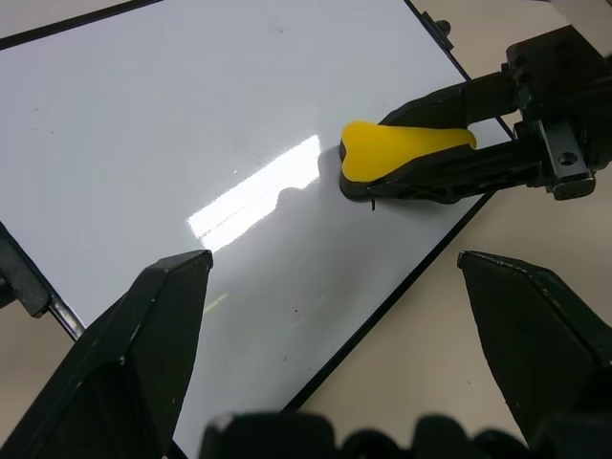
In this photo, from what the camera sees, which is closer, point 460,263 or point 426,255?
point 460,263

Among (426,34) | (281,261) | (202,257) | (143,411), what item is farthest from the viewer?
(426,34)

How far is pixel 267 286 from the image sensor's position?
16.9 centimetres

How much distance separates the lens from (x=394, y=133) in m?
0.179

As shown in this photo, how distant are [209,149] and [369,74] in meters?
0.114

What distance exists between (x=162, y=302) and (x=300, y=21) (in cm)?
21.5

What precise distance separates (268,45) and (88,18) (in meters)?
0.090

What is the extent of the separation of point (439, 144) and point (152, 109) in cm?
13.6

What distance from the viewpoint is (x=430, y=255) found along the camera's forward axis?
203 mm

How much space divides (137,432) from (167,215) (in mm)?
108

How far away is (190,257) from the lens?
92mm

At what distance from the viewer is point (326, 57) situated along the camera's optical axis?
0.734 ft

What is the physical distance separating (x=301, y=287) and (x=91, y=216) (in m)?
0.092

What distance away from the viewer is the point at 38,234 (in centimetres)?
13.7

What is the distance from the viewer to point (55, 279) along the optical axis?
13.3 centimetres

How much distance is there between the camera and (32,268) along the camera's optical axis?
126 mm

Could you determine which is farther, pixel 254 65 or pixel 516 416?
pixel 254 65

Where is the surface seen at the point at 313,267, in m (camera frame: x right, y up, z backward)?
(0.003, -0.017, -0.180)

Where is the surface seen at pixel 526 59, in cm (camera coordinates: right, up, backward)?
(9.0, 7.1, -15.3)

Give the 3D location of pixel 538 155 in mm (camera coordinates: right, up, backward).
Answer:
(90, 30, -145)

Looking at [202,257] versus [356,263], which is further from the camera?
[356,263]

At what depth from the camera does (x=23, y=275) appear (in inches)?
4.78

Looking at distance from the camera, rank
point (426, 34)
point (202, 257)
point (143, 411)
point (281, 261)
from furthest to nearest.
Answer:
point (426, 34) > point (281, 261) > point (202, 257) > point (143, 411)
